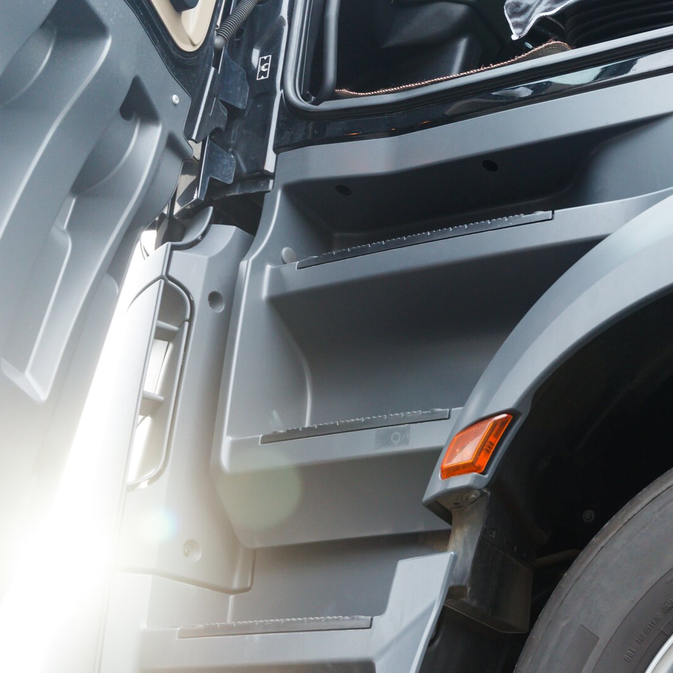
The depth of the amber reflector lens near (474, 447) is 2.09 metres.
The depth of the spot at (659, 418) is 2.47 metres.
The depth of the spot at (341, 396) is 2.75 metres.
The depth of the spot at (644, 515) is 1.95 metres.
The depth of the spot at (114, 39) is 2.26 metres.
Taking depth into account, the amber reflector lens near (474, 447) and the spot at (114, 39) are 0.85 metres apart.
